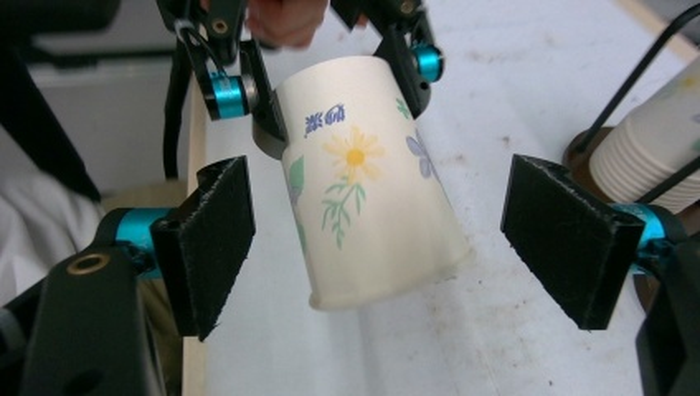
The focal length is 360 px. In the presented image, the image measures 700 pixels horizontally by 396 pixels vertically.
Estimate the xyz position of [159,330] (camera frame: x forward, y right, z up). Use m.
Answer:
(0.318, -0.170, -0.119)

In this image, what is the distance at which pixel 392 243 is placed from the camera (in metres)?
0.114

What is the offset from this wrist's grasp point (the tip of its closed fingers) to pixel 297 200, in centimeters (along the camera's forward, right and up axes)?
(1.4, -2.7, 0.6)

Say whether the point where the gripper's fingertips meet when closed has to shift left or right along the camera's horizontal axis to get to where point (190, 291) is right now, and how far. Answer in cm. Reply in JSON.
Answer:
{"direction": "left", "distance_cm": 4.0}

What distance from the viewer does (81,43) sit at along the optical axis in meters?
1.436

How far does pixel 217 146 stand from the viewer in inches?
12.02

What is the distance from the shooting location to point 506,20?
16.72 inches

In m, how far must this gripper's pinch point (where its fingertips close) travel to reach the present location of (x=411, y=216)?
0.012

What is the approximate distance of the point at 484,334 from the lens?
224 millimetres

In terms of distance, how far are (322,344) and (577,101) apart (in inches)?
12.95

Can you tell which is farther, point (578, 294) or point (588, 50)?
point (588, 50)

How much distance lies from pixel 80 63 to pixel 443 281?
5.520 feet

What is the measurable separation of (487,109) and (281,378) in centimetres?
28.5

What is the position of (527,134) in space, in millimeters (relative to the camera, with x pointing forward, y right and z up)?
(322, 160, 57)

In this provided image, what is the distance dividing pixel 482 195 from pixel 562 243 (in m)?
0.208

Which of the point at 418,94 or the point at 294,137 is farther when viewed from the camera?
the point at 418,94

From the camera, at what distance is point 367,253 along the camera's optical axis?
4.51 inches

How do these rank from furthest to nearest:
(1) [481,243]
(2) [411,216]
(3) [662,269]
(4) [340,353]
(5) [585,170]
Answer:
(5) [585,170], (1) [481,243], (4) [340,353], (2) [411,216], (3) [662,269]

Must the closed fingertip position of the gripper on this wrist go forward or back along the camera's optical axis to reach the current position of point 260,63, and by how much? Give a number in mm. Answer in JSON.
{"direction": "forward", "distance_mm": 19}

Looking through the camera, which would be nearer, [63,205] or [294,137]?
[294,137]

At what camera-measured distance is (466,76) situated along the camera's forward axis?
1.194ft

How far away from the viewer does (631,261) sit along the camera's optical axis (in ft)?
0.225

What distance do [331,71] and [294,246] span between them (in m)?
0.151

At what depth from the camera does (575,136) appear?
323mm

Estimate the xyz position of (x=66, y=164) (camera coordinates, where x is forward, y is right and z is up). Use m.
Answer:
(0.457, -0.363, 0.043)

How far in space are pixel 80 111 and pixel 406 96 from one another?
147.8 centimetres

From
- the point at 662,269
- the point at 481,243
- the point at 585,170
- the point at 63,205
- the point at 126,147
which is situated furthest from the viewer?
the point at 126,147
